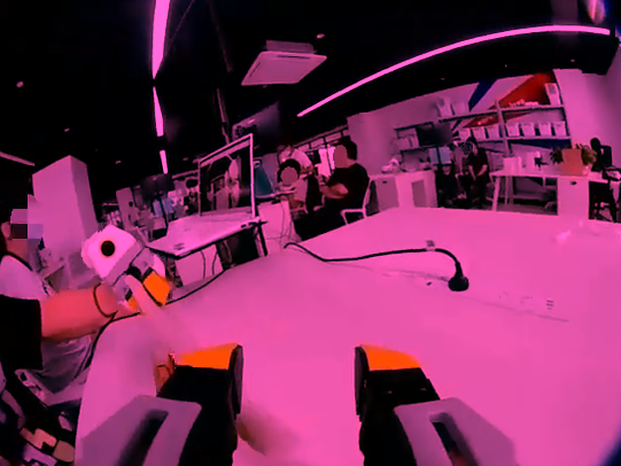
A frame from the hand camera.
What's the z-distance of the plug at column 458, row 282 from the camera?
The estimated depth of the plug at column 458, row 282 from the camera is 0.323 m.

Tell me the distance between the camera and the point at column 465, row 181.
The distance between the camera and the point at column 465, row 181 comes out to 3.350 m.

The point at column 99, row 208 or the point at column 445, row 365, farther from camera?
Comparing the point at column 445, row 365 and the point at column 99, row 208, the more distant object is the point at column 99, row 208.

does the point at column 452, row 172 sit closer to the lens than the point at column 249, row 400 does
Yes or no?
No.

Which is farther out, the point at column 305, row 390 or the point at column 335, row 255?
Checking the point at column 305, row 390 against the point at column 335, row 255, the farther from the camera turns out to be the point at column 335, row 255.

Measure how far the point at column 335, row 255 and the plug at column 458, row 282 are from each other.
Straight-line distance, the point at column 335, row 255 to the plug at column 458, row 282: 0.330 m.

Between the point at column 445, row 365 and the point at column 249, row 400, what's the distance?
The point at column 445, row 365 and the point at column 249, row 400 are 0.212 m apart.

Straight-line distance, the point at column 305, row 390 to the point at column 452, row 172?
The Euclidean distance from the point at column 305, row 390 to the point at column 452, row 172 measures 4.198 m.

